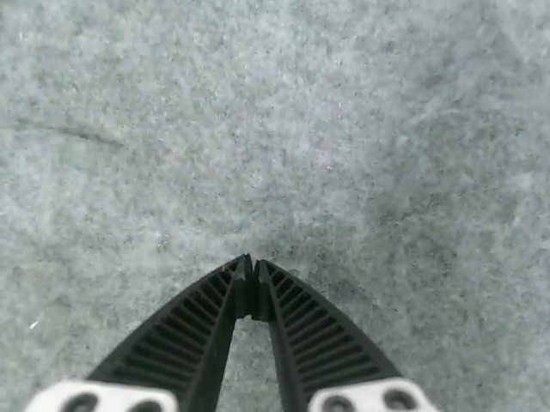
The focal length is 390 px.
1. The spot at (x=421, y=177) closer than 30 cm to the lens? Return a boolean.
True
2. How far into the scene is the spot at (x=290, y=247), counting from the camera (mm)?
Approximately 142 mm.
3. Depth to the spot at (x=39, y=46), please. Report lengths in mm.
Maybe 149 mm.
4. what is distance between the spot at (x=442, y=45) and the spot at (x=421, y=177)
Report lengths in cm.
About 5.4 cm apart.
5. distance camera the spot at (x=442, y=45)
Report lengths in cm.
Its depth is about 15.4 cm.
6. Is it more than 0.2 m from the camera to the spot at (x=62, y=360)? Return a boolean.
False
